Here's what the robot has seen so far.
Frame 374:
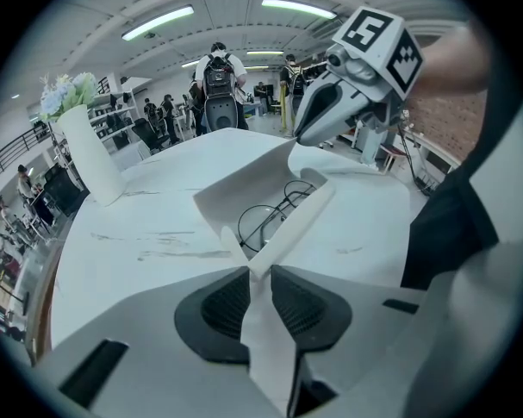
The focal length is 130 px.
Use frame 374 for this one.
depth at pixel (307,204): 151 mm.
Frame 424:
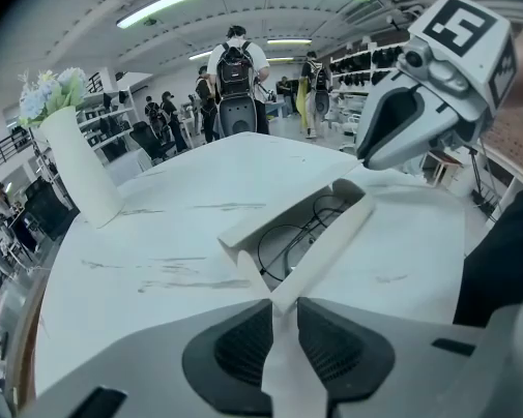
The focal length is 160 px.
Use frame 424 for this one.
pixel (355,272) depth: 110 mm.
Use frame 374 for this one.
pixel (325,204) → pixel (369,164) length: 2295 mm.
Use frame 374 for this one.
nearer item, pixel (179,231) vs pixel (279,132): Pixel (179,231).
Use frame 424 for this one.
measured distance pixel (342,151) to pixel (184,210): 2751 mm.
